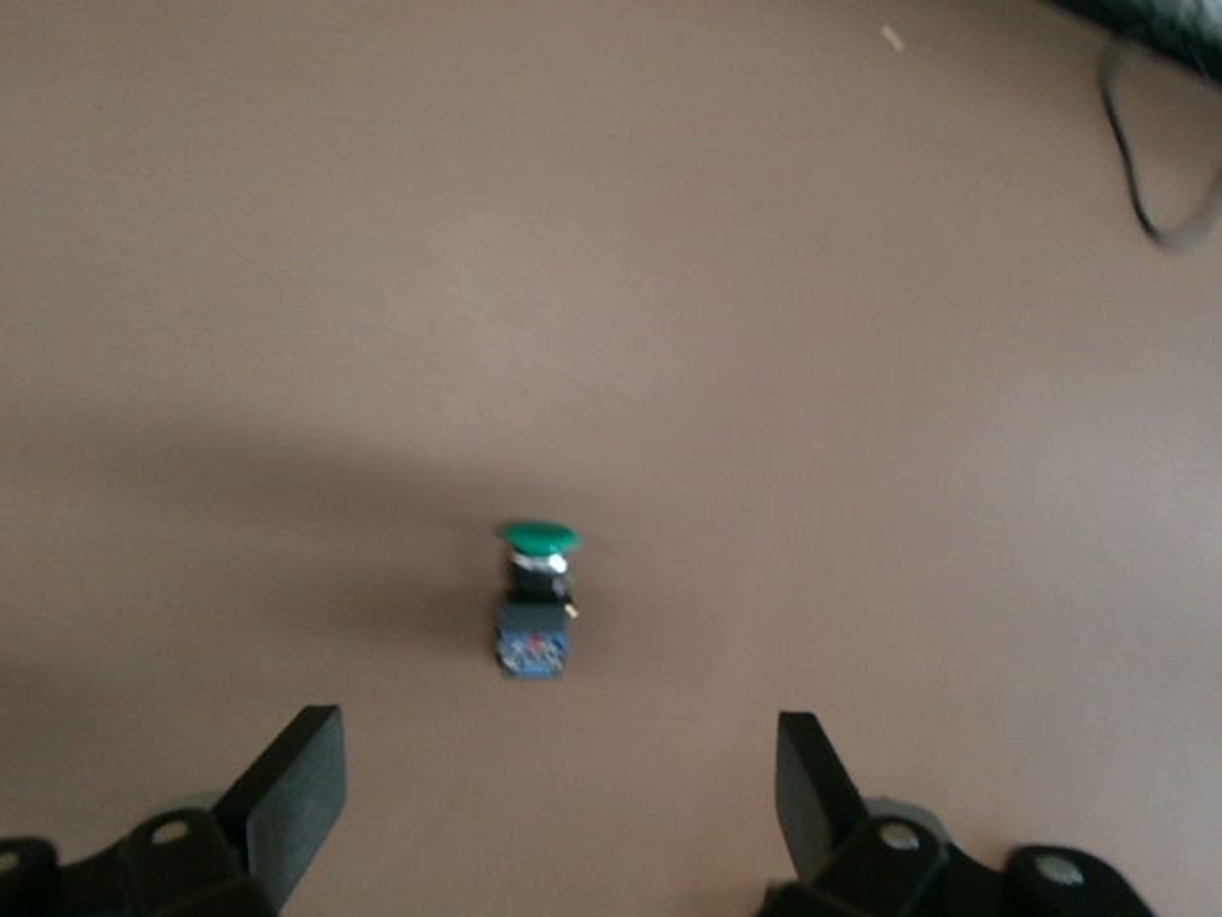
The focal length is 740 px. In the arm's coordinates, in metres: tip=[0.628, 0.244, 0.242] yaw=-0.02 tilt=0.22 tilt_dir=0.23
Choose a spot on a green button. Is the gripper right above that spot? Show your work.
Green button: pixel (537, 539)
Going straight down, the gripper lands at: (494, 545)
Error right in the picture ≈ 0.020 m
Error up in the picture ≈ 0.006 m
Picture right, in the arm's axes = (cos(yaw), sin(yaw)) = (cos(-0.02), sin(-0.02)) = (1.000, -0.020)
Picture up, in the arm's axes = (-sin(yaw), cos(yaw)) = (0.020, 1.000)
Move = error right × picture right + error up × picture up = 0.020 × (1.000, -0.020) + 0.006 × (0.020, 1.000) = (0.020, 0.006) m
Target = tip + move = (0.628, 0.244) + (0.020, 0.006) = (0.648, 0.250) m
Length of the move = √(0.020² + 0.006²) = 0.021 m
Lined up (within 0.02 m)? 0.021 ≥ 0.02, so no
